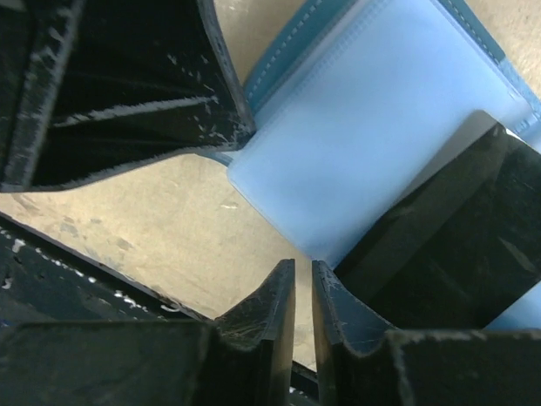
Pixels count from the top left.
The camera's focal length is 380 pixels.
Please tell me the depth of point <239, 172> as seen from the camera. Use m. Answer in a sentence. By my estimate, point <239, 172> is 0.152 m from the camera.
How far off is point <429, 246> from whoever took this picture (m)? Answer in a sentence. Looking through the camera, point <429, 246> is about 0.129 m away.
camera to point <95, 172> distance pls
Use m. Answer in a sentence. Along the camera's viewing axis, point <95, 172> is 0.104 m out.
What's the camera's distance to point <491, 157> (m)? Answer in a sentence. Relative to the camera, point <491, 157> sits at a depth of 0.115 m.
Depth of point <158, 314> from the viewer (m)? Answer in a sentence. Point <158, 314> has a depth from the camera of 0.207 m.
Find the real distance, not the image one, between point <239, 172> and point <95, 172>. Use m. Answer in a sentence. Point <239, 172> and point <95, 172> sit about 0.059 m from each other.
